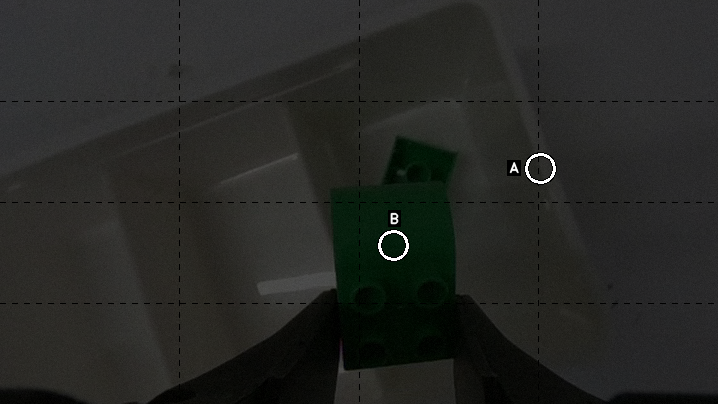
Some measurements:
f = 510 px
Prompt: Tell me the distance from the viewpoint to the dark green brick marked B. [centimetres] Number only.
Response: 12.8

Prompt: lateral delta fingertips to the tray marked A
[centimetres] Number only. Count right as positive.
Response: +4.9

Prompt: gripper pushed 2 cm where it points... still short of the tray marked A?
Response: Yes.

